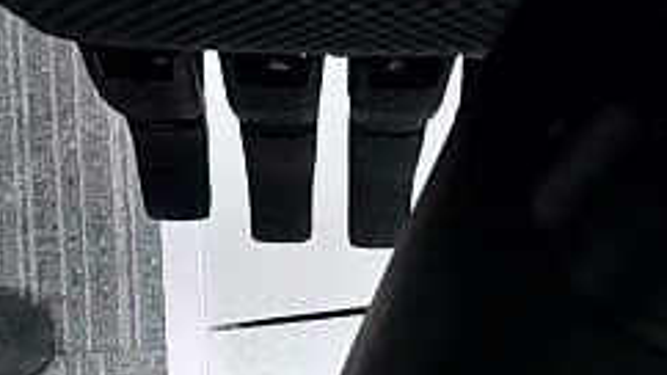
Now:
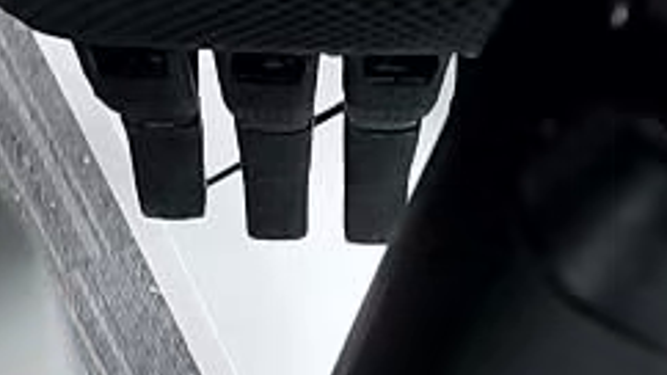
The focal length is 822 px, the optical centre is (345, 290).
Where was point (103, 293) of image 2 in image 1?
out of view
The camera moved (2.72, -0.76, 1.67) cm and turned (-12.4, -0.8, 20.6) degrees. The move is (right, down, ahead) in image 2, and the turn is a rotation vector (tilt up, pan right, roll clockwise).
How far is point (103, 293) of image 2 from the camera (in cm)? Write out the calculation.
In image 1: out of view, so can't triangulate
Depth by eye ≈ 57.8 cm
